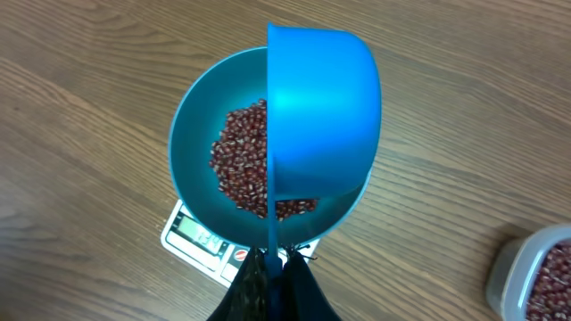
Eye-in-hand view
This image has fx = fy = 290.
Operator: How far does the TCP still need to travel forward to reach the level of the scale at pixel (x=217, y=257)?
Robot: approximately 16.4 centimeters
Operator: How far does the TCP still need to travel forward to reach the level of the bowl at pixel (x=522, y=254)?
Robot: approximately 11.1 centimeters
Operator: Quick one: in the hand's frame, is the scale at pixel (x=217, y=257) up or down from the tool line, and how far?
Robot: 15.2 centimeters down
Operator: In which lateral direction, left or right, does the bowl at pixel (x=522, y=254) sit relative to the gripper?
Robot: right
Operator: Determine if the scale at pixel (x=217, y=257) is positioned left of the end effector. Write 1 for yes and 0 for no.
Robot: 1
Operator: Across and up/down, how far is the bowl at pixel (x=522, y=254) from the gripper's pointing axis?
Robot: 19.5 centimeters right, 9.7 centimeters down
